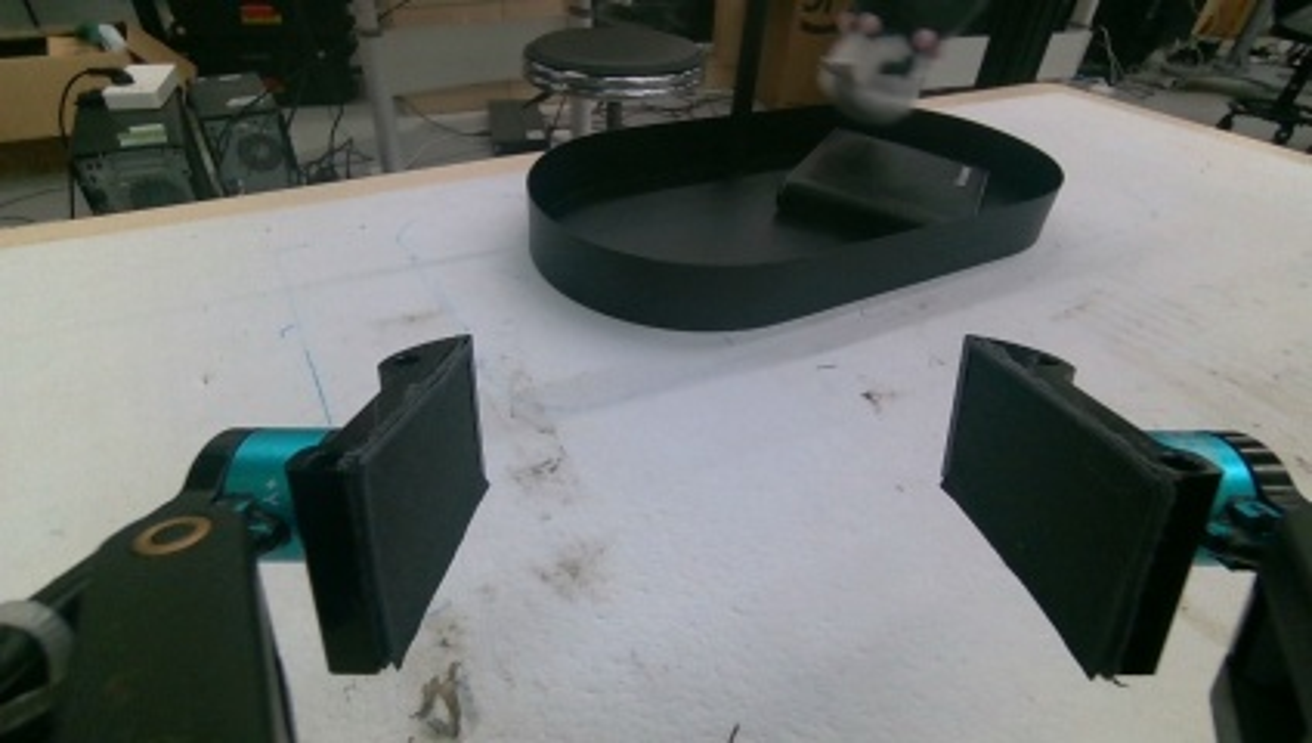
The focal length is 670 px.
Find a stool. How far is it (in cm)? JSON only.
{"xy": [614, 66], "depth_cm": 111.9}
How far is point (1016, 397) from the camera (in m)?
0.089
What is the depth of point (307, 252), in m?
0.315
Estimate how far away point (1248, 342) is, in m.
0.303
